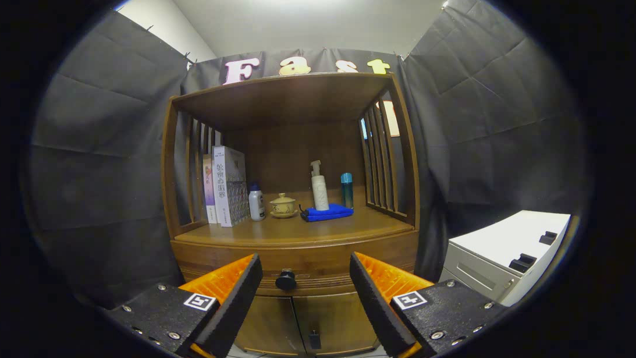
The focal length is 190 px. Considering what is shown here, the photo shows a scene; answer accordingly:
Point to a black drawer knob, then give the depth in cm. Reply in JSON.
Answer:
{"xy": [285, 279], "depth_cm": 26.0}

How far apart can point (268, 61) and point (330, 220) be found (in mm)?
1434

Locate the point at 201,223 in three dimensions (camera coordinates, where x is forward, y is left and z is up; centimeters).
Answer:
(41.1, 29.8, -13.5)

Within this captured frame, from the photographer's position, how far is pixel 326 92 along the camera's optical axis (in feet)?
1.32

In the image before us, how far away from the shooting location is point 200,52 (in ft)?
3.79

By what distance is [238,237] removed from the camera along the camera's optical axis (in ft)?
1.10

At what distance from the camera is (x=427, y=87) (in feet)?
3.29

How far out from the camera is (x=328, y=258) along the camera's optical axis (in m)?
0.30

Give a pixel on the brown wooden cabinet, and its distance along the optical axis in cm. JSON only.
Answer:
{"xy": [299, 249], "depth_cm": 29.6}

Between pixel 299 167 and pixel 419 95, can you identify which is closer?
pixel 299 167

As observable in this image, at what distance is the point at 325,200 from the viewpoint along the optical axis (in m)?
0.56

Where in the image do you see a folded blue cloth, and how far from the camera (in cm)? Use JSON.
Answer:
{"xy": [327, 212], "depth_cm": 48.1}

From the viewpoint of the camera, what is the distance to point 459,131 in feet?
2.58

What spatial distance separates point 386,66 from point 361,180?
132.8 cm

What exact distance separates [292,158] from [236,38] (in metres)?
1.96

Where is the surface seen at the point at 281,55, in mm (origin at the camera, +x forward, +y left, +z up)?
(1207, 270, 1141)

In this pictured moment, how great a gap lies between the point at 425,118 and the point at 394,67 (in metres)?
0.68

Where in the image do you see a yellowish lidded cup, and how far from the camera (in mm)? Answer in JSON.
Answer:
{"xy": [283, 205], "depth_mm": 508}

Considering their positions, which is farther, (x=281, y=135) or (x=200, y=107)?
(x=281, y=135)

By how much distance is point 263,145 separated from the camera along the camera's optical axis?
627 millimetres

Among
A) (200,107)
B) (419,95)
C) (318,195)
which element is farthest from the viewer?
(419,95)
